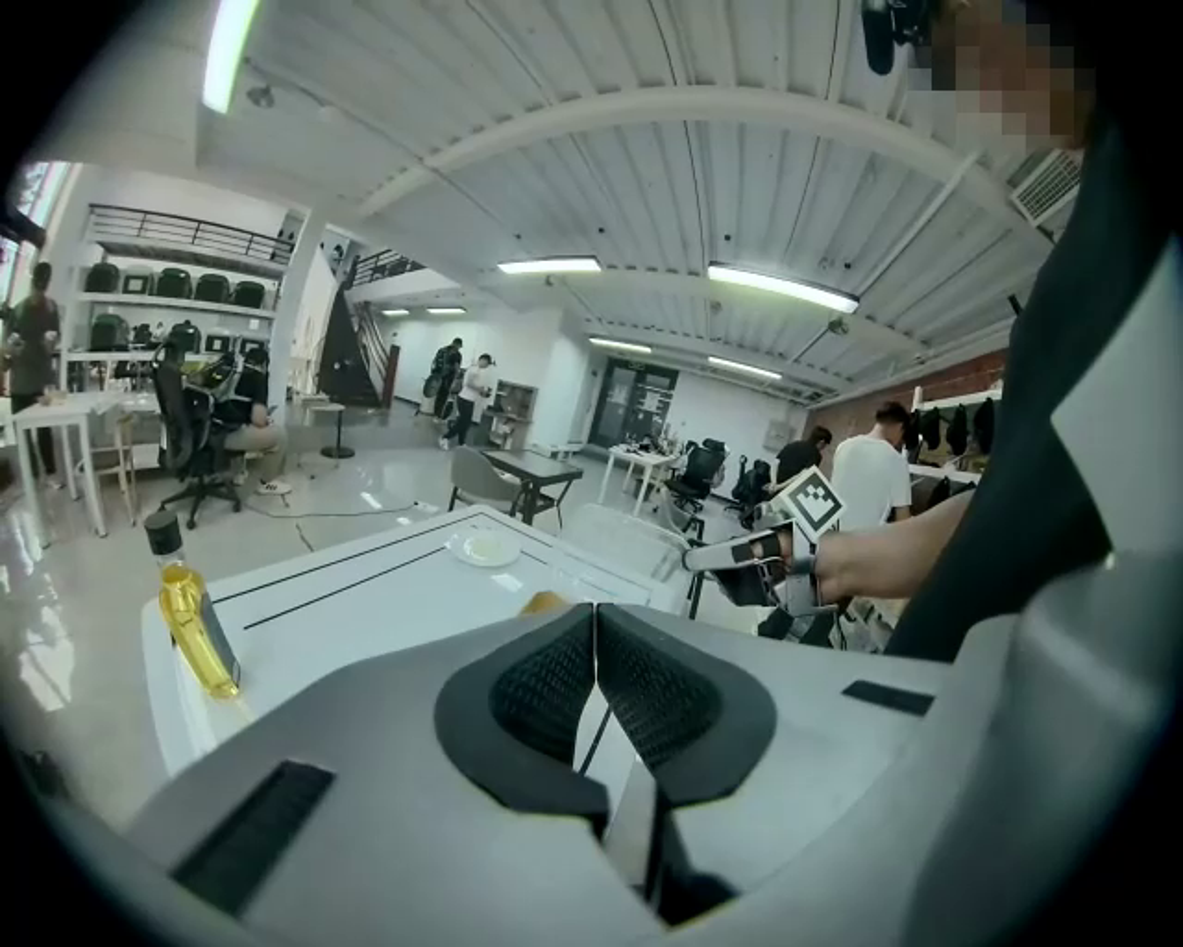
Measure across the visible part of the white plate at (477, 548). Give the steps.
Real span: about 15.9 cm
Edges: (448, 548), (520, 548)
Apparent span = 520 - 448 = 72 px
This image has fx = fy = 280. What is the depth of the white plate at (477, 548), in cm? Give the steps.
Distance from the camera = focal length * real span / apparent span = 280 * 15.9 / 72 = 61.8 cm
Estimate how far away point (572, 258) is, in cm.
236.0
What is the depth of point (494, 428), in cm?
527.7
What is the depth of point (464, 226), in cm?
256.5
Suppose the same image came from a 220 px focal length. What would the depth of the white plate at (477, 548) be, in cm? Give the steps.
Distance from the camera = focal length * real span / apparent span = 220 * 15.9 / 72 = 48.6 cm
